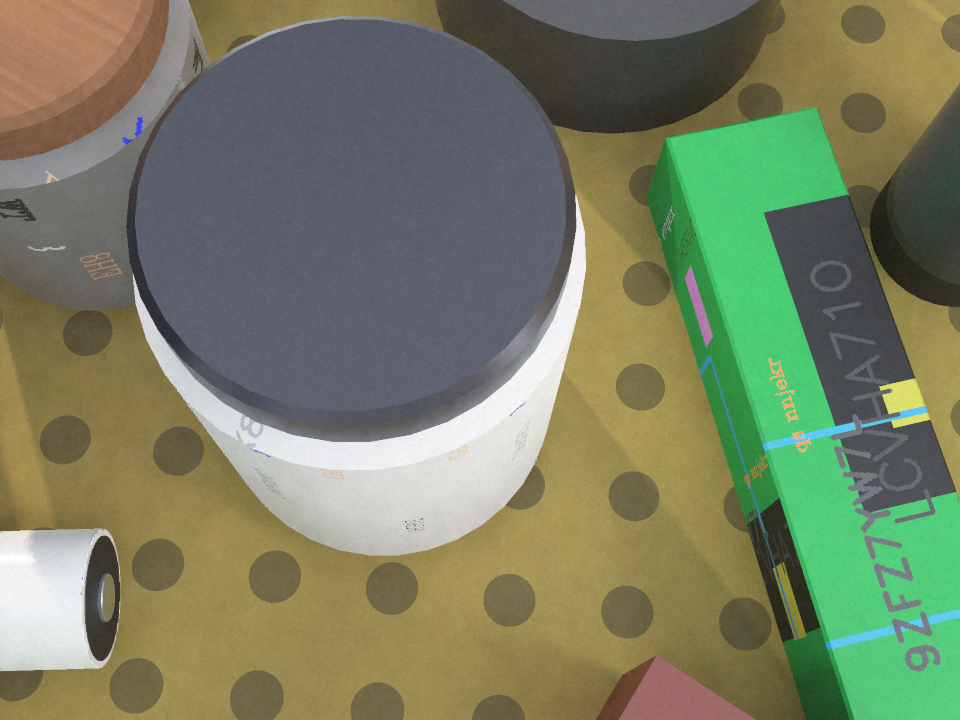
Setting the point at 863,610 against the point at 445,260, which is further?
the point at 863,610

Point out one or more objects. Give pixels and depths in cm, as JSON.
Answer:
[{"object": "jar", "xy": [361, 275], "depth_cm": 21.2}]

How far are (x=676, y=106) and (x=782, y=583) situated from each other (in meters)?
0.136

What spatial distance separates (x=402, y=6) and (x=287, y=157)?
16.6 cm

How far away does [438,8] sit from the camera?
1.197ft

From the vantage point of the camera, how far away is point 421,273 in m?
0.213

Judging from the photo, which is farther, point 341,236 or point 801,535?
point 801,535

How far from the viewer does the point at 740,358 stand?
0.976 feet

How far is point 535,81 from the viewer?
339mm

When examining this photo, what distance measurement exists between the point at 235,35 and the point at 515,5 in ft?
0.316

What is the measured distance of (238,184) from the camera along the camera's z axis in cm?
21.7

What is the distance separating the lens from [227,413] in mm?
222

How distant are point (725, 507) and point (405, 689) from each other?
95mm

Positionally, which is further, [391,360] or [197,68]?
[197,68]

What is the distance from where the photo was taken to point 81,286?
12.37 inches

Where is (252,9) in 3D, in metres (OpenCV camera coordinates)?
(-0.068, -0.104, 0.368)

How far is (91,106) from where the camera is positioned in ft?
0.824

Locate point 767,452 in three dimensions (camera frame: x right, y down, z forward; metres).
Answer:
(0.068, 0.022, 0.291)
